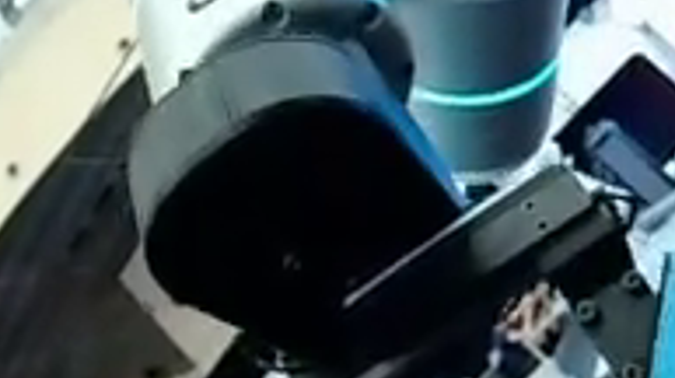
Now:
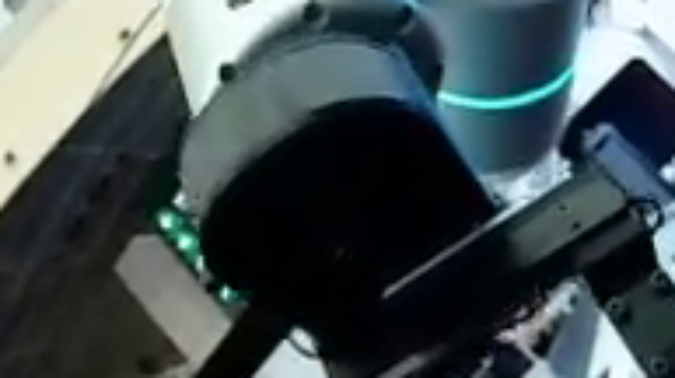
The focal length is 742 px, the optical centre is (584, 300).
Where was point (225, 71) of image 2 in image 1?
[184, 76]
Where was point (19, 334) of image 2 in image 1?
[25, 345]
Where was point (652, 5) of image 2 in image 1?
[651, 0]
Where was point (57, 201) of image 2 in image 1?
[61, 212]
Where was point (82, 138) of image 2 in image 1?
[83, 148]
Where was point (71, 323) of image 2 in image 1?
[78, 333]
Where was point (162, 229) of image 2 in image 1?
hidden
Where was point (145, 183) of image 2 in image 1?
hidden
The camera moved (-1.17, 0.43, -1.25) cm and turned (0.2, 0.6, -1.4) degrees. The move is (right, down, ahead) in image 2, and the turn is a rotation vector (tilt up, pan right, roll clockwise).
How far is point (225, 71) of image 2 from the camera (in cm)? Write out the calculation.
Same point in image 1: (184, 76)
Lens distortion: too large to triangulate
Depth ≈ 21.7 cm
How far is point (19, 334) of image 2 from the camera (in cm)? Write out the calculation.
Same point in image 1: (25, 345)
Lens distortion: too large to triangulate
Depth ≈ 577.4 cm
